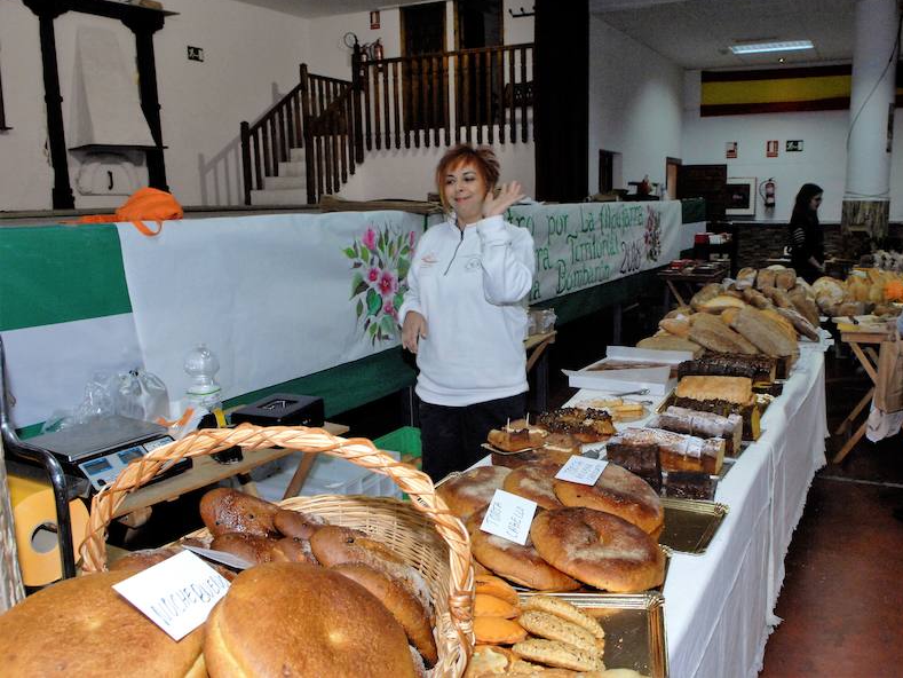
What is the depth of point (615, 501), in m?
1.564
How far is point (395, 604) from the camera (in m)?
1.010
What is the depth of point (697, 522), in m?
1.681
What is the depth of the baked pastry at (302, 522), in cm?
122.6
